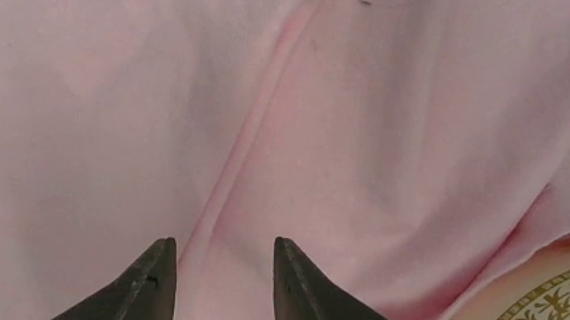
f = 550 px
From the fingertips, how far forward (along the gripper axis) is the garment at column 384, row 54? 3.4 inches
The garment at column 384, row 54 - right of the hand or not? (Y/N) Y
